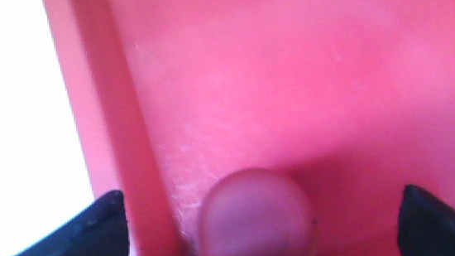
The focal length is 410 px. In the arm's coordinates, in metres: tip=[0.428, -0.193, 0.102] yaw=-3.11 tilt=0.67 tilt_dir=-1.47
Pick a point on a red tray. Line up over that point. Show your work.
Red tray: at (344, 55)
Going straight down, the gripper lands at: (276, 223)
Offset right in the picture ≈ 0.037 m
Offset up in the picture ≈ 0.087 m
Picture right, in the arm's axes = (cos(yaw), sin(yaw)) = (cos(-3.11), sin(-3.11)) = (-1.000, -0.032)
Picture up, in the arm's axes = (-sin(yaw), cos(yaw)) = (0.032, -1.000)
Move = offset right × picture right + offset up × picture up = 0.037 × (-1.000, -0.032) + 0.087 × (0.032, -1.000) = (-0.034, -0.088) m
New position = tip + move = (0.428, -0.193) + (-0.034, -0.088) = (0.394, -0.281) m
Length of the move = √((-0.034)² + (-0.088)²) = 0.094 m
Lined up before moving (within 0.02 m)? 0.094 ≥ 0.02, so no
